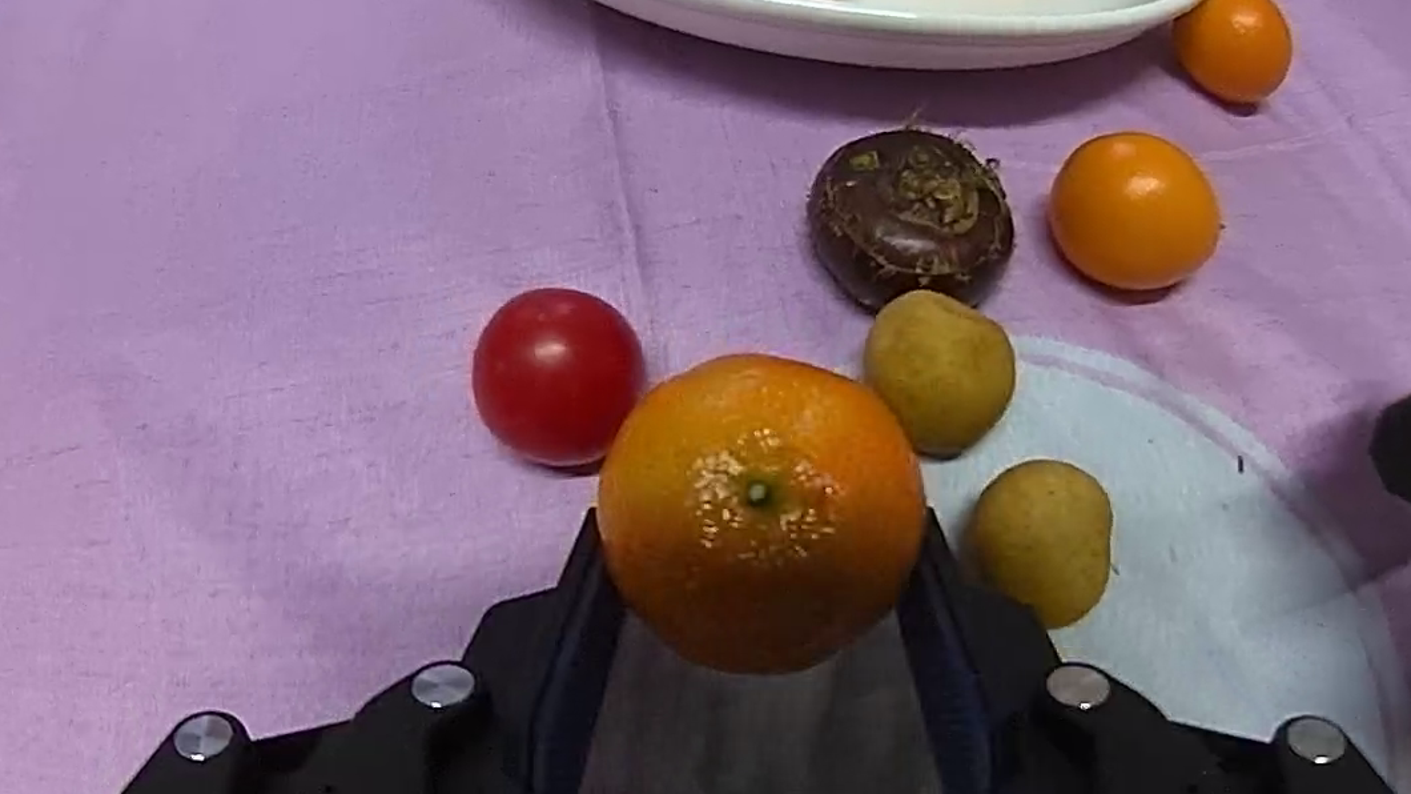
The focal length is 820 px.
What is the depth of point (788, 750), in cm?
11.6
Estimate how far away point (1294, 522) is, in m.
0.14
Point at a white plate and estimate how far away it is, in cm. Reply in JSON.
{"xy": [1053, 21], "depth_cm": 16.5}
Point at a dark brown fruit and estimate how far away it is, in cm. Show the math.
Location: (905, 208)
Edge pixels: (810, 225), (1009, 211)
Apparent span = sqrt((1009 - 810)^2 + (225 - 211)^2) = 199 px
Actual span: about 4.0 cm
Depth = focal length * actual span / apparent span = 820 * 4.0 / 199 = 16.5 cm
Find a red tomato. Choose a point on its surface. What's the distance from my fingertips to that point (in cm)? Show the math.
Where the fingertips would meet: at (755, 544), depth: about 13.1 cm
Red tomato: at (558, 364), depth: about 12.5 cm
Forward = object depth - fingertip depth = 12.5 - 13.1 = -0.6 cm
Right of the fingertips: about -3.1 cm
Down from the fingertips: about -3.0 cm
Total distance = sqrt(forward^2 + right^2 + down^2) = sqrt((-0.6)^2 + (-3.1)^2 + (-3.0)^2) = 4.4 cm
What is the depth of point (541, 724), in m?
0.07
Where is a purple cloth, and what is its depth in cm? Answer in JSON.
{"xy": [152, 232], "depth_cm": 16.1}
